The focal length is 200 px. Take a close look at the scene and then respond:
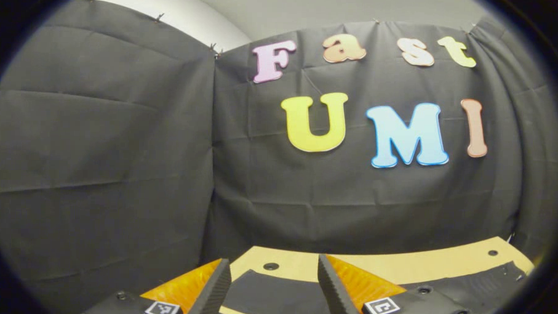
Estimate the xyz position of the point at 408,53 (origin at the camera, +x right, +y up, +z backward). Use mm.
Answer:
(508, 462, -527)

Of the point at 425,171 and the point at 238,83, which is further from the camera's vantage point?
the point at 238,83

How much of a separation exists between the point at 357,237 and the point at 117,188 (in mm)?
812

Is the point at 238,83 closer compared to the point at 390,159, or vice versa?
the point at 390,159

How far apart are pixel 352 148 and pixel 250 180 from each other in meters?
0.398

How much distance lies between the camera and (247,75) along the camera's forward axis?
0.758 metres

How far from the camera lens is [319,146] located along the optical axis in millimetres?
649

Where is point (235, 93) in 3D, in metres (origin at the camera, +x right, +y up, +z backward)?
(-0.182, 0.310, -0.777)

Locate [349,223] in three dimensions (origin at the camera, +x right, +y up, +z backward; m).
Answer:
(0.243, -0.250, -0.596)

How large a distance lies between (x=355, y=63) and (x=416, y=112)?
295mm

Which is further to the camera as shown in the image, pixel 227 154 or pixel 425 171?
pixel 227 154

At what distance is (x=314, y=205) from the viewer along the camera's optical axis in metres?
0.644

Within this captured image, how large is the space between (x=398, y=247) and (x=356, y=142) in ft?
1.495

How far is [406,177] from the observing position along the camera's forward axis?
0.539 meters

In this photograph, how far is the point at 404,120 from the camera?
0.548 meters

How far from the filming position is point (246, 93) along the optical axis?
759 mm

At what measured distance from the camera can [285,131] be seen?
0.692m

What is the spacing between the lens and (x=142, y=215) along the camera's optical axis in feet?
1.670

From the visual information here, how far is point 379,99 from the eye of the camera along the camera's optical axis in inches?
22.99

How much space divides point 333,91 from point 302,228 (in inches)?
22.26

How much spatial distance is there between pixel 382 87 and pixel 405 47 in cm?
26.2
